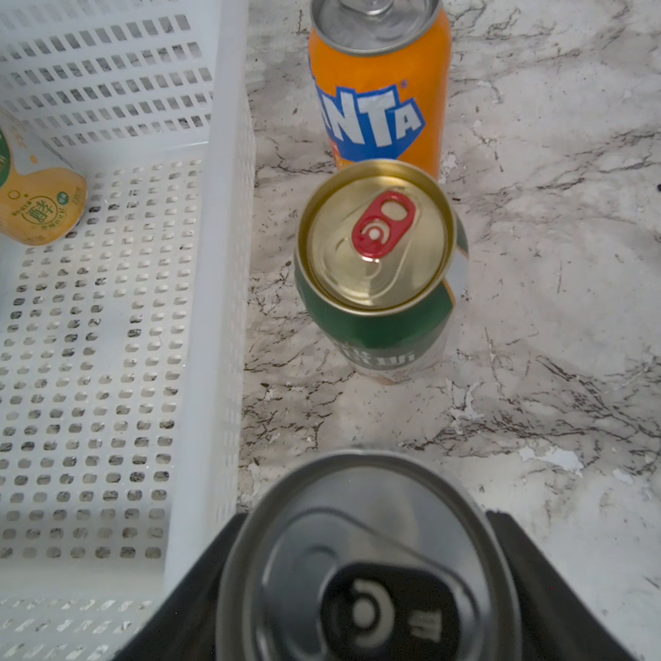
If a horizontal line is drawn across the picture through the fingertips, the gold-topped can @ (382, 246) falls above it.
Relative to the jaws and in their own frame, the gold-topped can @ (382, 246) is 0.2 in to the right, 2.2 in up and 2.3 in forward.
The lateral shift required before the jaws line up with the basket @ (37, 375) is 8.7 in to the left.
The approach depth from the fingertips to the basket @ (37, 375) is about 5.8 in.
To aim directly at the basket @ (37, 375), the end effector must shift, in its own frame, down.
